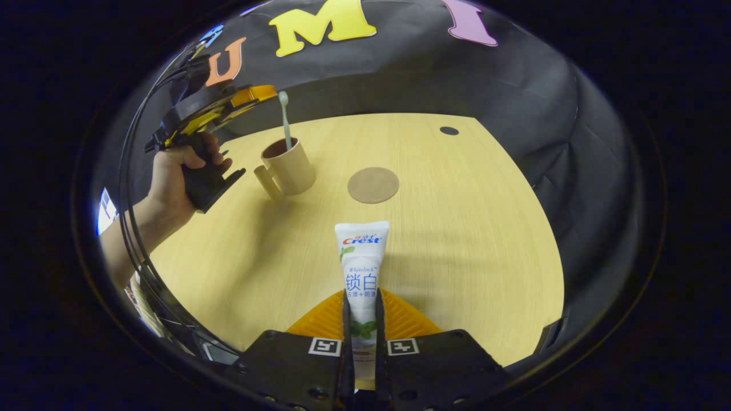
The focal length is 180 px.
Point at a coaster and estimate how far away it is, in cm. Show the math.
Position in the image: (373, 185)
Edge pixels: (347, 185), (399, 185)
Span in pixels = 399 - 347 = 52 px
Actual span ≈ 9.9 cm
Depth = focal length · actual span / span in pixels = 180 · 9.9 / 52 = 34.3 cm
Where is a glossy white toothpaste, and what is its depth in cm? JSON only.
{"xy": [361, 269], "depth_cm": 13.7}
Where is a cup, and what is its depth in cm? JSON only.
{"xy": [286, 167], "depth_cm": 29.3}
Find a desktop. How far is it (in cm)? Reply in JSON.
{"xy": [468, 229], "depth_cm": 26.0}
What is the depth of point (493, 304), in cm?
18.0
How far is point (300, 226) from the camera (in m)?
0.304
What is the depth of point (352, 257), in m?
0.145
